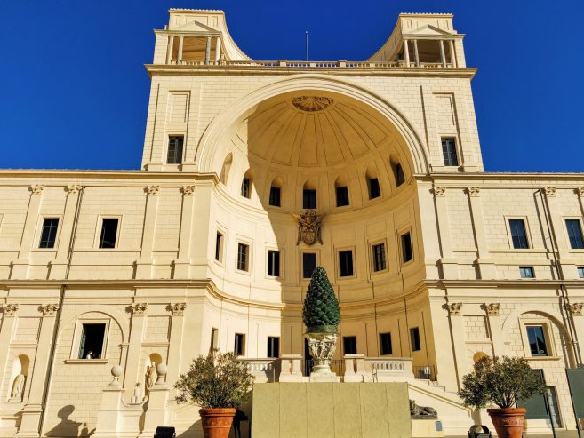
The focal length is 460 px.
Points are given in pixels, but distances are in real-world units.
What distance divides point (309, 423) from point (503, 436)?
6018mm

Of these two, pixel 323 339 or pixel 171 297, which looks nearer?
pixel 323 339

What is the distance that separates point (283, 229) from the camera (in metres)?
32.6

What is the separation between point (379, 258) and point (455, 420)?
12126 mm

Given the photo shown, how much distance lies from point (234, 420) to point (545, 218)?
2074 cm

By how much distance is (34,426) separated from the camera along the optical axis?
70.9ft

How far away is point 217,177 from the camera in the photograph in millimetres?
27426

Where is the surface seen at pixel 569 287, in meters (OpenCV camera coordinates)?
(15.06, 3.71, 24.94)

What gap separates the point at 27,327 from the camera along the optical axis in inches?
935

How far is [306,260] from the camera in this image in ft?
106

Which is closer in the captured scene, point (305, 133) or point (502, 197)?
point (502, 197)

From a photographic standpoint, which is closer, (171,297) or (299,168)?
(171,297)

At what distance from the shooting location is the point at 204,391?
15.7 meters

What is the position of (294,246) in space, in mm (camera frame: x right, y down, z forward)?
(192, 1924, 32376)

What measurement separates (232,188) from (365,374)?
48.2ft

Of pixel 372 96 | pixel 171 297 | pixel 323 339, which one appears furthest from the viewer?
pixel 372 96

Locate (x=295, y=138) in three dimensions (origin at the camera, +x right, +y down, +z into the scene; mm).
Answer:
(256, -5698, 32624)

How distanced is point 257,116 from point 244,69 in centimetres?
305

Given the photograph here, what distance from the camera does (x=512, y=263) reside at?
2567 centimetres

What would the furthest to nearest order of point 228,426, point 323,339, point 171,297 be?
1. point 171,297
2. point 323,339
3. point 228,426

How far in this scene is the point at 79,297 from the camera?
24.4 metres

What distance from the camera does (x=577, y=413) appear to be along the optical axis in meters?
13.3

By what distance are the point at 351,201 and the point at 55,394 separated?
21.1 m
